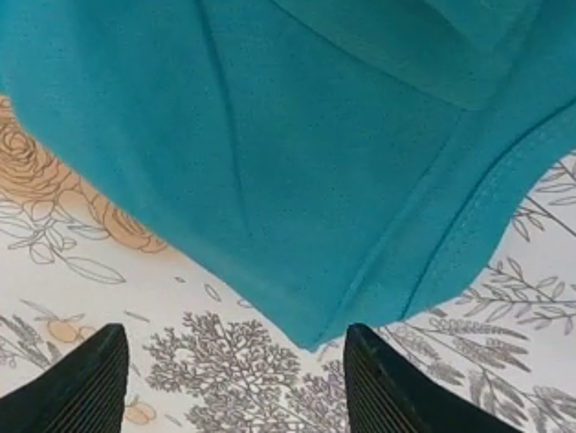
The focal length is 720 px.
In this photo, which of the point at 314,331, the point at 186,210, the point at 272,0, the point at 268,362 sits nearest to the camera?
the point at 272,0

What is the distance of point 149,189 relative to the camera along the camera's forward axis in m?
0.189

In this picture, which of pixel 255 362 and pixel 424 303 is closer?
pixel 424 303

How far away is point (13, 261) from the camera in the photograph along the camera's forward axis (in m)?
0.239

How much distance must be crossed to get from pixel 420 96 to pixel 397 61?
11 mm

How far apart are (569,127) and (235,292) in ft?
0.360

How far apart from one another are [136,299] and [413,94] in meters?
0.120

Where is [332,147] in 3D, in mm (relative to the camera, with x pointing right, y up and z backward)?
(11, 17, -182)

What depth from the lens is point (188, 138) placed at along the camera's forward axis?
184 mm

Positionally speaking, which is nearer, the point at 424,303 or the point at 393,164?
the point at 393,164

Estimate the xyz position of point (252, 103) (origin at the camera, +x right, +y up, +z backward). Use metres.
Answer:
(-0.009, 0.028, -0.179)

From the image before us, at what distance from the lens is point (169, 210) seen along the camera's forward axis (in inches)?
7.60

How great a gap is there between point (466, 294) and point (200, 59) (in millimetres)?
103

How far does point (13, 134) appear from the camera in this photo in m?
0.208

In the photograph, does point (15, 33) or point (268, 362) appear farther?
point (268, 362)

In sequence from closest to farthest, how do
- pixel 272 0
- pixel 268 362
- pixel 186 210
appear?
1. pixel 272 0
2. pixel 186 210
3. pixel 268 362

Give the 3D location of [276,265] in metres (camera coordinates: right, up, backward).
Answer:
(-0.004, -0.014, -0.206)

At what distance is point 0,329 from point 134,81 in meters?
0.136

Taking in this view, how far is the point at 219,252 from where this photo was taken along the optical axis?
0.671 feet

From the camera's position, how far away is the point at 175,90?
6.97 inches

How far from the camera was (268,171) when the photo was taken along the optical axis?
18.9 centimetres

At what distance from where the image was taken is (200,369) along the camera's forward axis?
0.833 ft
